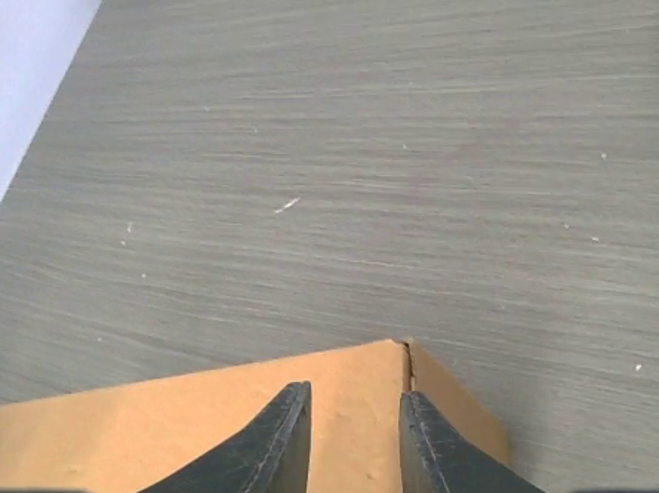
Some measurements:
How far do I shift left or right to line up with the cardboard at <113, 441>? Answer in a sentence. The left-right offset of the cardboard at <113, 441> with respect to the end effector is 10.5cm left.
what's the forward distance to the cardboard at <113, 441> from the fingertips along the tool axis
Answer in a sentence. To be level with the cardboard at <113, 441>, the gripper must still advance 4.0cm.
